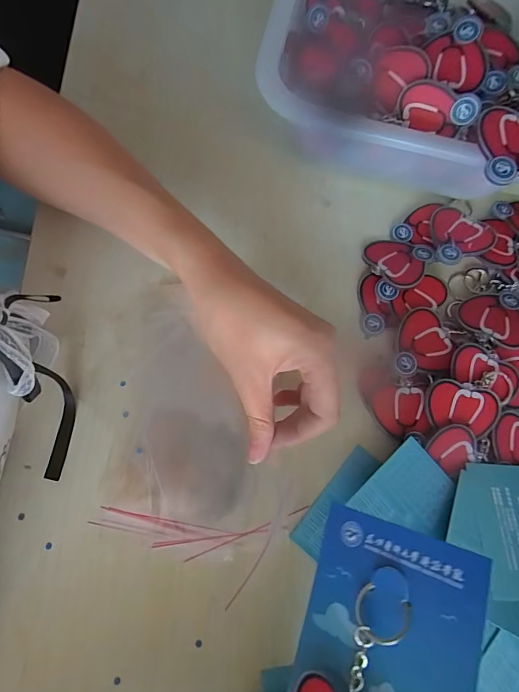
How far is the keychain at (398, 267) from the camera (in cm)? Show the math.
Opposite edges: (369, 243), (418, 281)
True size ≈ 5.0 cm
Size in the image = √((418 - 369)² + (281 - 243)²) = 62 px
Focal length ≈ 390 px
Distance = focal length × true size / size in the image = 390 × 5.0 / 62 = 31.5 cm
